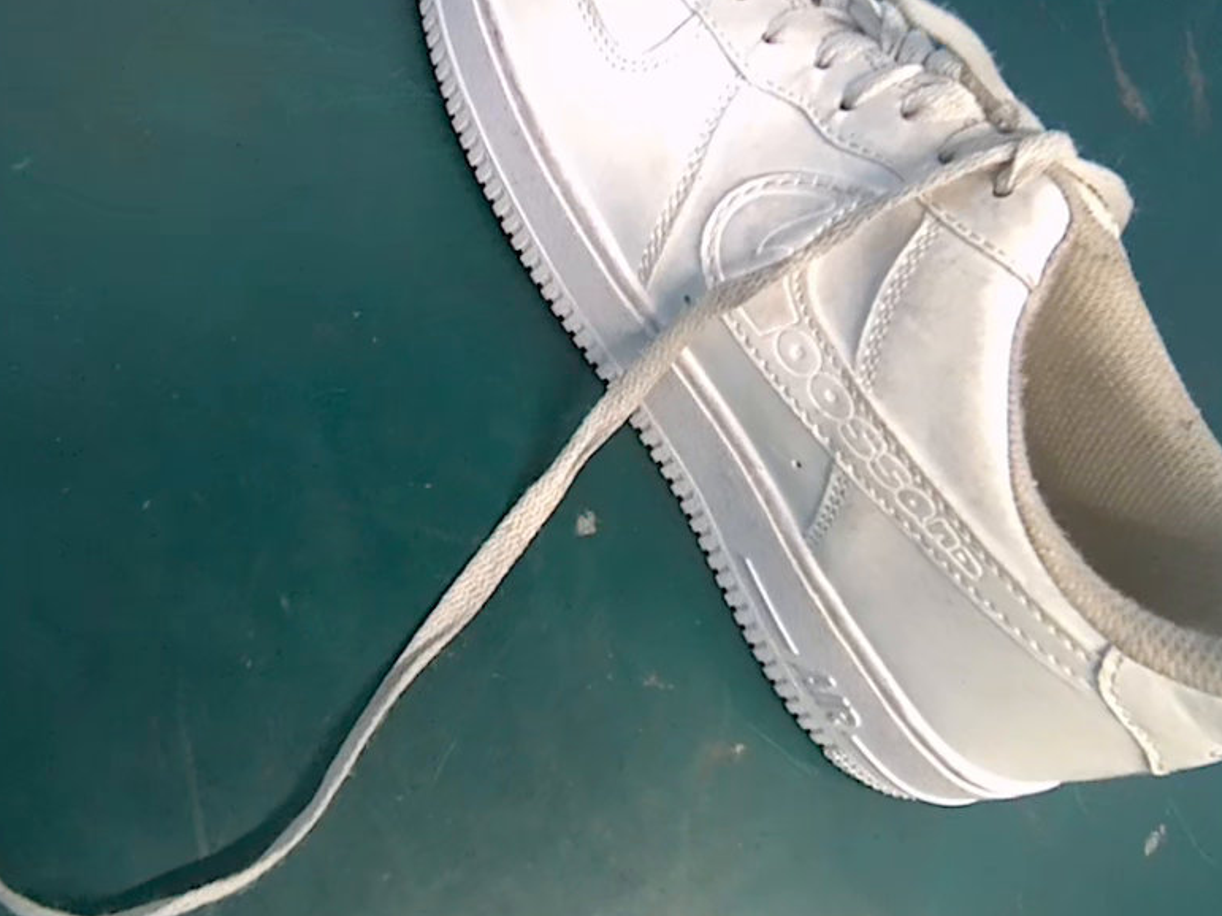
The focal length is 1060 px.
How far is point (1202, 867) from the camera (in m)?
0.306
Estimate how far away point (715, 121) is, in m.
0.240
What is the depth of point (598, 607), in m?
0.253
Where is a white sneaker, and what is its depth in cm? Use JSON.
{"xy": [1026, 599], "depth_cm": 20.1}
